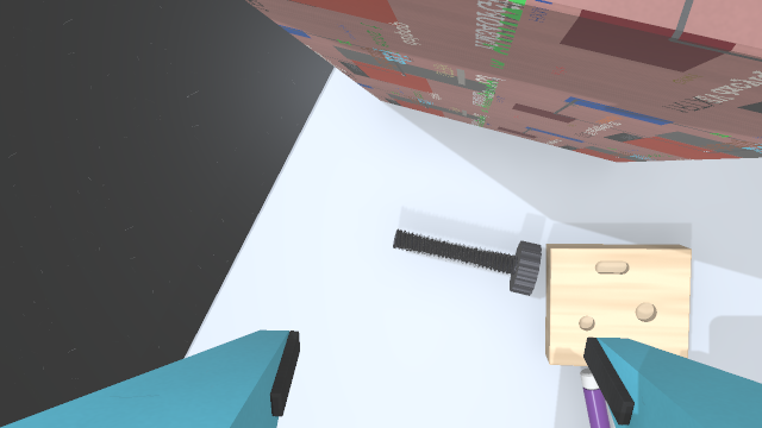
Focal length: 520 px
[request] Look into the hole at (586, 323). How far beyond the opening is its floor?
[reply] 0.4 cm.
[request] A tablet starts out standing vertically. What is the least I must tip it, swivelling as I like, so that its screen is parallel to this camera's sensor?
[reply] 79°.
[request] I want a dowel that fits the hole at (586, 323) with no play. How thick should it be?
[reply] 0.8 cm.
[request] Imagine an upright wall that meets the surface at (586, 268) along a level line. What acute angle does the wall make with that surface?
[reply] 90°.
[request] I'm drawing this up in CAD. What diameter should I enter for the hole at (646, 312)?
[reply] 1.1 cm.
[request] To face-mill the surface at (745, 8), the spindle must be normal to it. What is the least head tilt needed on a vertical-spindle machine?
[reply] 0°.
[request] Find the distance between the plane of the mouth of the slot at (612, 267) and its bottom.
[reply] 0.5 cm.
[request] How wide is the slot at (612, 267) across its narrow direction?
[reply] 0.7 cm.
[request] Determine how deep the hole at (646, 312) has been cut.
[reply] 0.5 cm.
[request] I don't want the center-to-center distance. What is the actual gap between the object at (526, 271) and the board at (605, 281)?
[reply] 0.5 cm.
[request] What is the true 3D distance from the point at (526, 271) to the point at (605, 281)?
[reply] 4.4 cm.
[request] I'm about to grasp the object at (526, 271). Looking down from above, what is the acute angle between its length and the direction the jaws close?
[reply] 11°.
